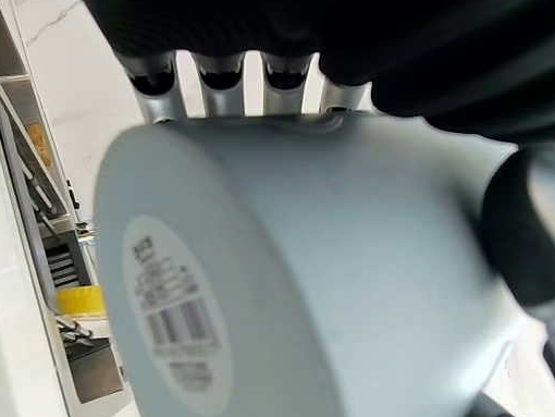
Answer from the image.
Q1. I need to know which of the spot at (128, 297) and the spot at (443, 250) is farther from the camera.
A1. The spot at (128, 297).

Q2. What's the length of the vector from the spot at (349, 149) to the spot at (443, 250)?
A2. 2.8 cm.

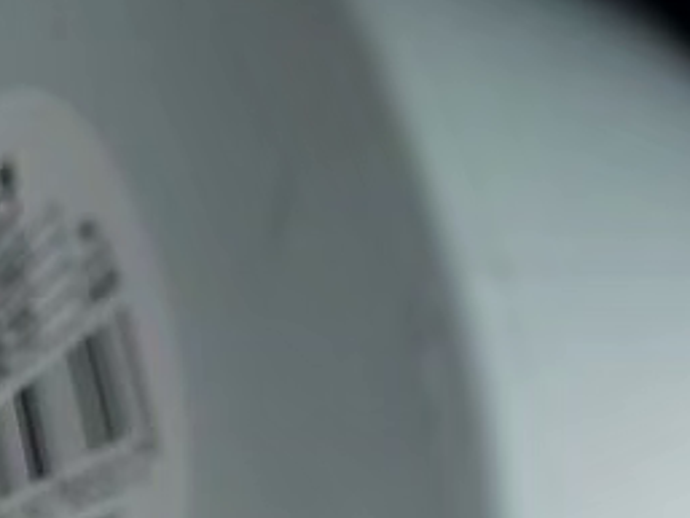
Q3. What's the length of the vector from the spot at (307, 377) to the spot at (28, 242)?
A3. 3.3 cm.

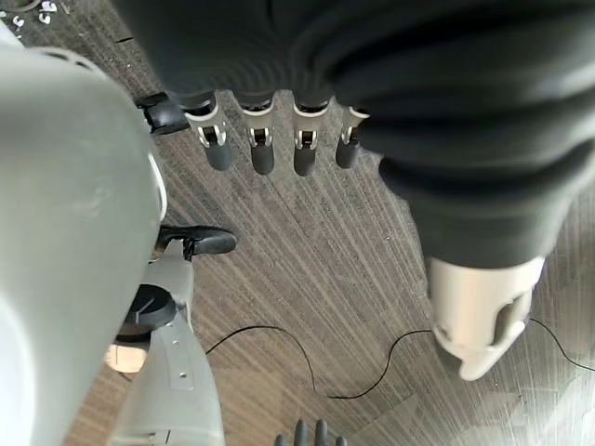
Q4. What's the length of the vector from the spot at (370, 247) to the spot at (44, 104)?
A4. 80.6 cm.

